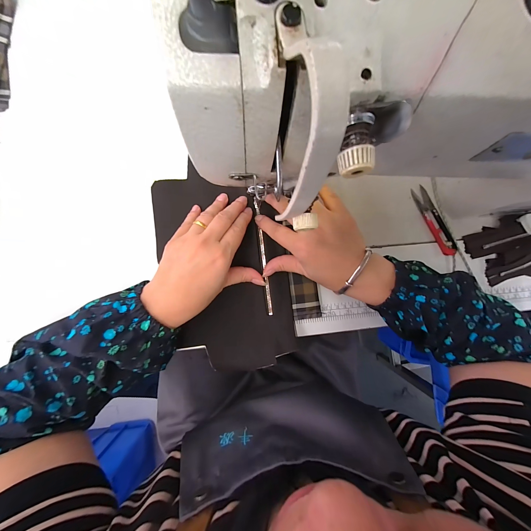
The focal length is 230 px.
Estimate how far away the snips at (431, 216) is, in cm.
31.7
